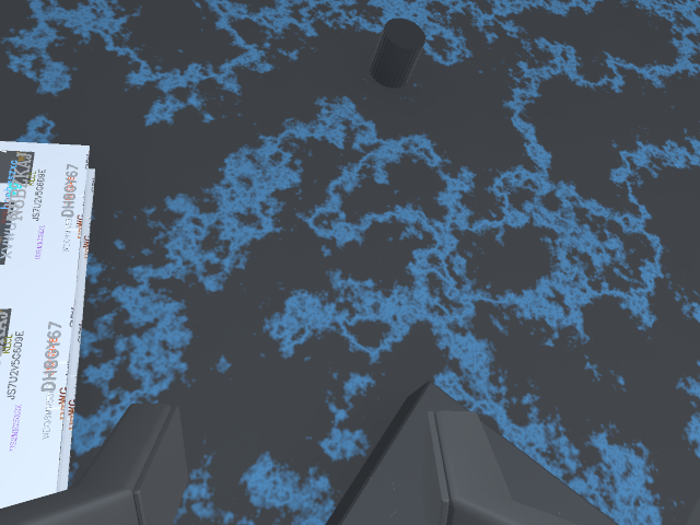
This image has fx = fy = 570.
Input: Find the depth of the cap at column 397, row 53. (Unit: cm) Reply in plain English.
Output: The estimated depth of the cap at column 397, row 53 from the camera is 28.7 cm.
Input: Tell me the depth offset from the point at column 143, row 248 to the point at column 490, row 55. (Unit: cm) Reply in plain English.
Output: Along the optical axis, the point at column 490, row 55 is offset behind the point at column 143, row 248 by 11.1 cm.
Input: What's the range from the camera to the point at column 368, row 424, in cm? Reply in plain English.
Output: Seen from the camera, the point at column 368, row 424 lies at a depth of 22.0 cm.
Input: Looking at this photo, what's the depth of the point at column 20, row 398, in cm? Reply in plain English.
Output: The distance between the lens and the point at column 20, row 398 is 18.0 cm.
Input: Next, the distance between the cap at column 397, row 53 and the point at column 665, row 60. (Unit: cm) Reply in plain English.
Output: Going straight from the cap at column 397, row 53 to the point at column 665, row 60 covers 21.6 cm.
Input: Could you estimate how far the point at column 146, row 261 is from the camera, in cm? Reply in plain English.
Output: The distance from the camera to the point at column 146, row 261 is 22.9 cm.
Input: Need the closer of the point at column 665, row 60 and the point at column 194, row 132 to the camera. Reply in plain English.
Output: Between the point at column 665, row 60 and the point at column 194, row 132, the lens is nearest to the point at column 194, row 132.
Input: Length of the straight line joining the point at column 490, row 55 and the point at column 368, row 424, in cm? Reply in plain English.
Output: The vector from the point at column 490, row 55 to the point at column 368, row 424 has a length of 23.7 cm.
